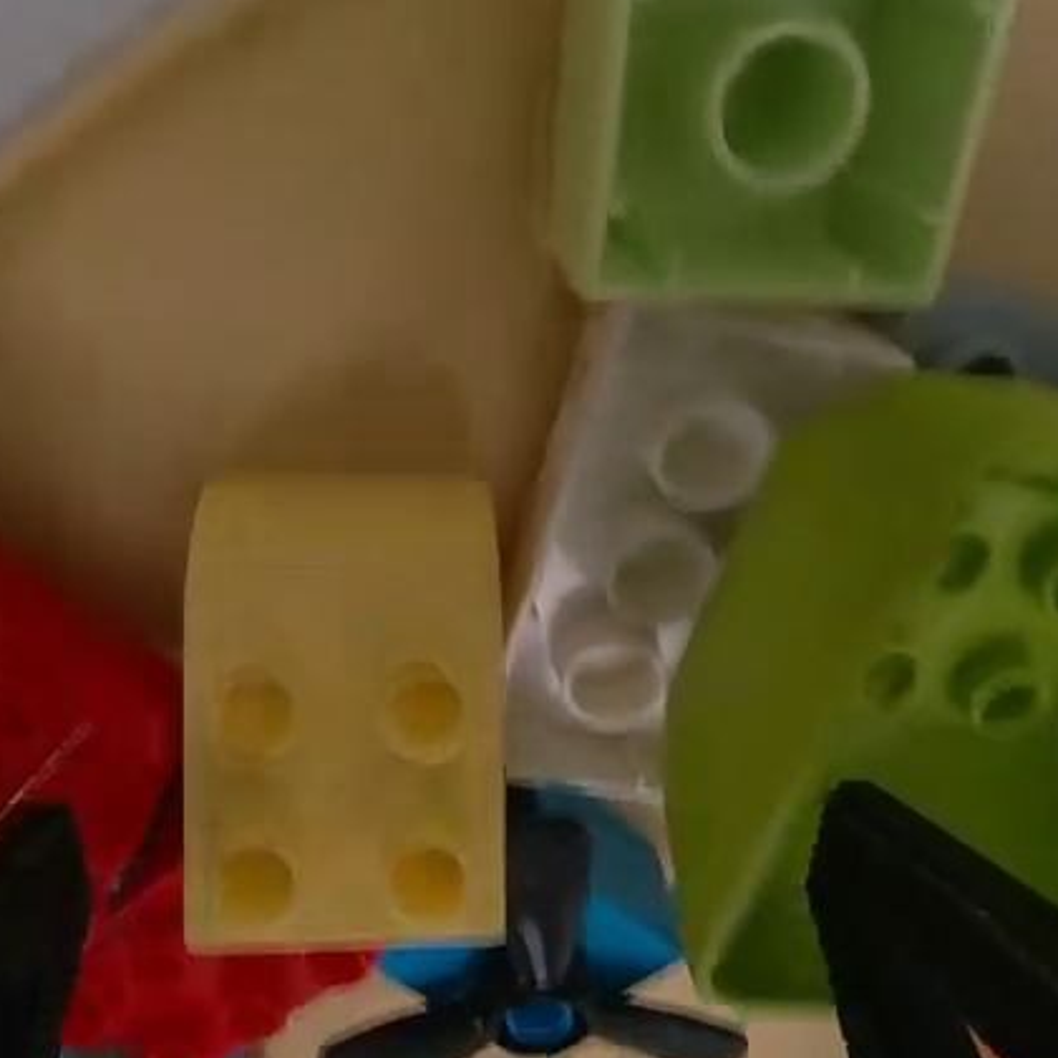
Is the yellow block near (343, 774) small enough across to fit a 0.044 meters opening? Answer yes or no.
yes
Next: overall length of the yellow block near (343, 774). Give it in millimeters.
51 millimeters
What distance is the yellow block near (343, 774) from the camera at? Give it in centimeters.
10.1 centimeters
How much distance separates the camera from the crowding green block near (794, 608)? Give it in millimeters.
100 millimeters
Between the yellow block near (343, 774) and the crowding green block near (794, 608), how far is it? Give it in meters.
0.049 meters
